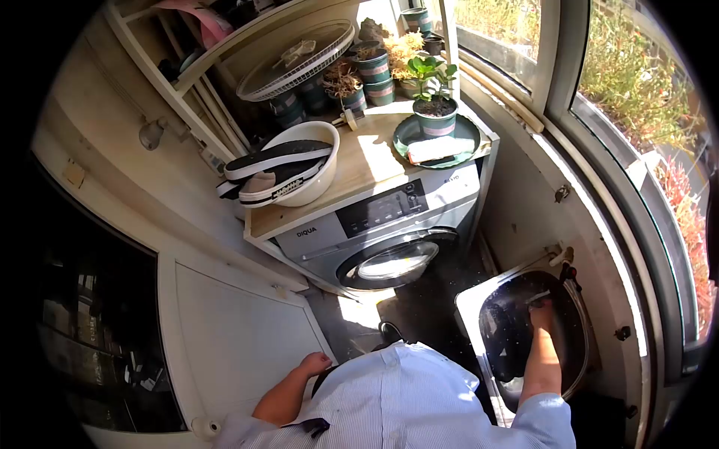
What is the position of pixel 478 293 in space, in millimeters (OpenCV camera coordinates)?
(294, 179, 579)

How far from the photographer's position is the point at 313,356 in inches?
22.53

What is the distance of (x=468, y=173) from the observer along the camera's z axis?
0.57 metres

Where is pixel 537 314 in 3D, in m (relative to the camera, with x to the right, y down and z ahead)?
(0.451, 0.234, 0.483)

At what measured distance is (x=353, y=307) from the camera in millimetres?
1399

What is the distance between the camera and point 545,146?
387 millimetres

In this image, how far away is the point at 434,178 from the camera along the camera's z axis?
566 mm

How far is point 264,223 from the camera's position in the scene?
0.54 meters

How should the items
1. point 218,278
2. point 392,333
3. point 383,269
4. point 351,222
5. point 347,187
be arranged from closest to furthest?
point 347,187
point 351,222
point 218,278
point 383,269
point 392,333

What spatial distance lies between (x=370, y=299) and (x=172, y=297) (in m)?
1.08

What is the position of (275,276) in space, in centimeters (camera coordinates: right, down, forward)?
(-53.0, 25.8, 115.6)

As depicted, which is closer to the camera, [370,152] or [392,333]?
[370,152]

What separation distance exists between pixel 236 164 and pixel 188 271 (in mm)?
517

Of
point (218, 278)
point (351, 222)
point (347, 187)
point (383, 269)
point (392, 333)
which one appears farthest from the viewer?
point (392, 333)

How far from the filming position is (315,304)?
1441 millimetres

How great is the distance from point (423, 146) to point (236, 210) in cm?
81.4

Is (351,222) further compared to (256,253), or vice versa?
(256,253)

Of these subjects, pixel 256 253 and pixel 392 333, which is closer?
pixel 256 253

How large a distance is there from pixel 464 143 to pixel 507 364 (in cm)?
64.5

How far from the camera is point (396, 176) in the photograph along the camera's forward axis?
0.51 meters

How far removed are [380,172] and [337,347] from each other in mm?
1156

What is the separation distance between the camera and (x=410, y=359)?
349mm

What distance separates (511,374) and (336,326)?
108.0 centimetres
